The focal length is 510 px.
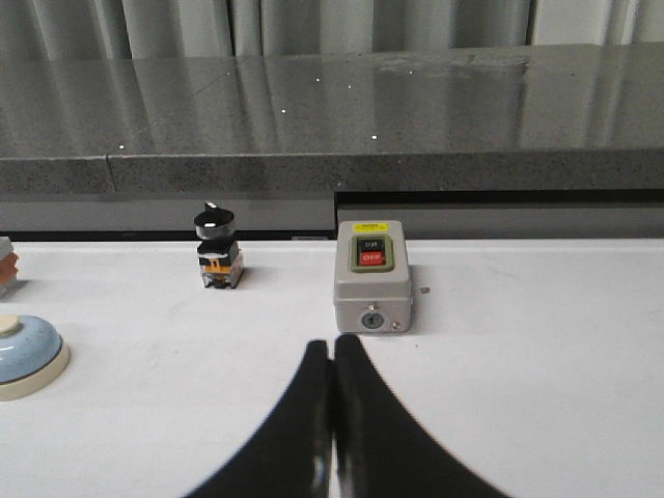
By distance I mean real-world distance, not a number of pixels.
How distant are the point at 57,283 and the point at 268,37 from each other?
71.5 cm

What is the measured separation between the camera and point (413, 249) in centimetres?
50.7

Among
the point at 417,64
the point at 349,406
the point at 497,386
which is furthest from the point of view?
the point at 417,64

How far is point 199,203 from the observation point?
0.530 meters

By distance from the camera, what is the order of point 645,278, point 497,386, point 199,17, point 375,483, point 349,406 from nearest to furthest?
1. point 375,483
2. point 349,406
3. point 497,386
4. point 645,278
5. point 199,17

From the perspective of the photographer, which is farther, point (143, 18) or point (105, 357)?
point (143, 18)

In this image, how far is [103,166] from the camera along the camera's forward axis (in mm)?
503

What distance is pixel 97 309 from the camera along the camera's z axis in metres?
0.444

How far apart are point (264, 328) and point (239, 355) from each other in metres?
0.034

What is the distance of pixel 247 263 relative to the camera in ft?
1.640

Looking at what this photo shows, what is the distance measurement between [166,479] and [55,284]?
0.268 m

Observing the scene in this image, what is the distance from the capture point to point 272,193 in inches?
20.48

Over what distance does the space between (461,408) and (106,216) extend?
1.350 feet

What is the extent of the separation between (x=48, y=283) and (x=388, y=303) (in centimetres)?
32.5

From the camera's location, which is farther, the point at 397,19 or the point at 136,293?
the point at 397,19

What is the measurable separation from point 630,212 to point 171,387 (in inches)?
17.43

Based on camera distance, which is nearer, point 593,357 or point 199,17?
point 593,357

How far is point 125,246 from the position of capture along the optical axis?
542mm

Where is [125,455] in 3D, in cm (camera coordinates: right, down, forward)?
(-12.1, 13.0, 30.7)

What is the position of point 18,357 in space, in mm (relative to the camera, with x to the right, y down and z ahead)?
(-210, 81, 349)

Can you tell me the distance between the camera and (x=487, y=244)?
0.508m

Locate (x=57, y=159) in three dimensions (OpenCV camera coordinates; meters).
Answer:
(-0.266, -0.076, 0.506)

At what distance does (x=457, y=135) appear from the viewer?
0.513 metres
